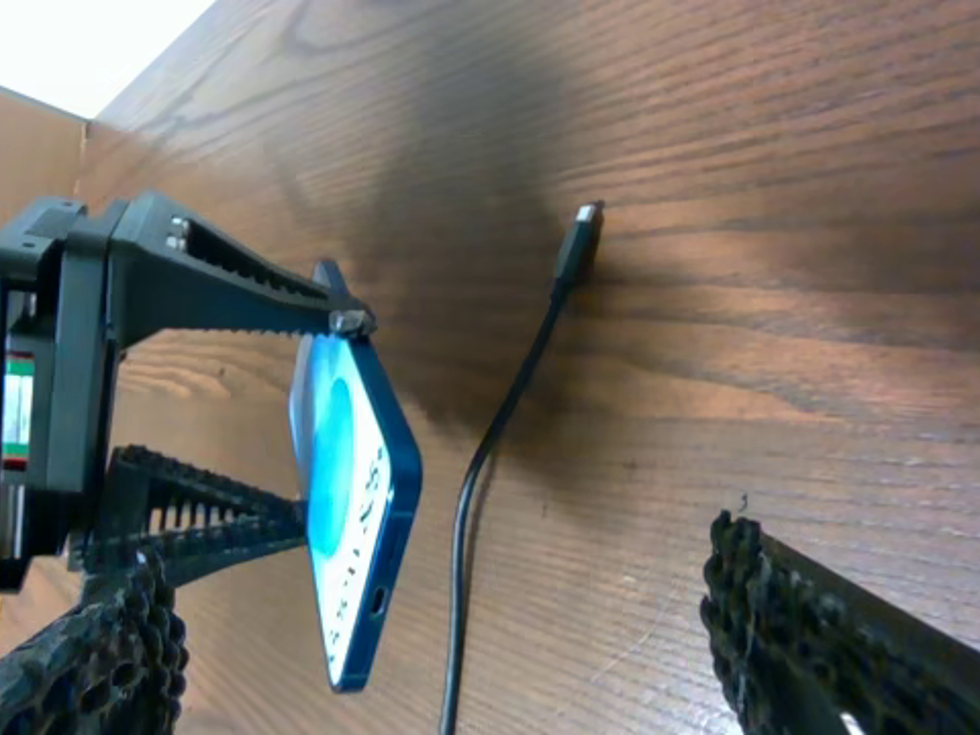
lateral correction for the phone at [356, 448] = Left
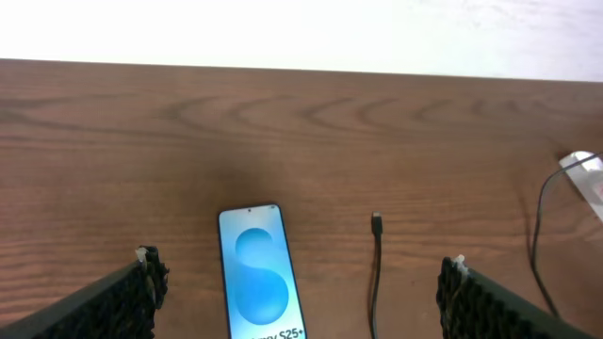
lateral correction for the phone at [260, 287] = Left
